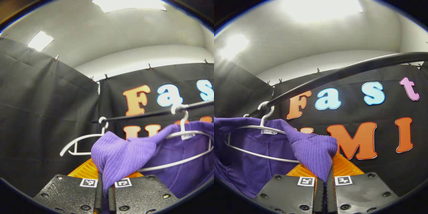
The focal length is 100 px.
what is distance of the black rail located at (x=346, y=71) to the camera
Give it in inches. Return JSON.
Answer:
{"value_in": 5.1}
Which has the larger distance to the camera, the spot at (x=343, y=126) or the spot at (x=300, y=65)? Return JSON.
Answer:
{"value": "spot at (x=300, y=65)"}
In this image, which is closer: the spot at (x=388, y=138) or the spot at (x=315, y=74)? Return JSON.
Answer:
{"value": "spot at (x=388, y=138)"}
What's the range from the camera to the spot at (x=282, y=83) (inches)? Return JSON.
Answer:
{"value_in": 51.1}
